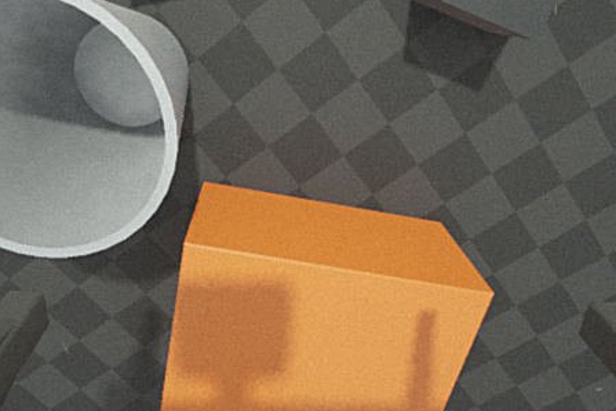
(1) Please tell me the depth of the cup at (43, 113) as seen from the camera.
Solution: about 18.3cm
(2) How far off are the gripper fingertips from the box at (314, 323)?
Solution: about 10.0cm
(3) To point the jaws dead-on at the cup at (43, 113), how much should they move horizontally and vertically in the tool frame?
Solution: left by 9.6cm and up by 1.1cm
